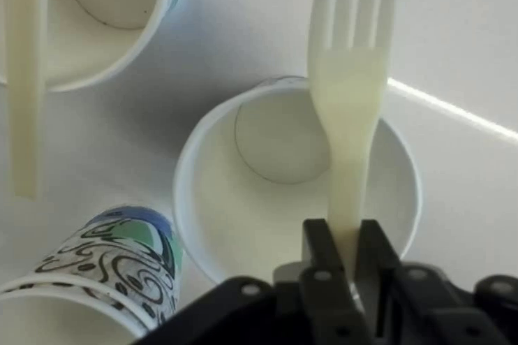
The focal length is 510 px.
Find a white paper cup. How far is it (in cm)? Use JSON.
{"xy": [253, 164], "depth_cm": 28.3}
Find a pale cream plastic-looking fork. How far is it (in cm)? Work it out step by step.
Pixel: (352, 16)
Opposite edges: (313, 101), (380, 107)
Span in pixels = √((380 − 313)² + (107 − 101)²) = 67 px
Physical span ≈ 1.9 cm
Distance from the camera = focal length × physical span ÷ span in pixels = 510 × 1.9 ÷ 67 = 14.5 cm
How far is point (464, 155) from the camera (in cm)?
28.7
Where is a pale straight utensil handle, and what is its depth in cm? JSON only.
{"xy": [29, 96], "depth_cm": 16.4}
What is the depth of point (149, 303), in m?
0.210
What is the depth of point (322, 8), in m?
0.141
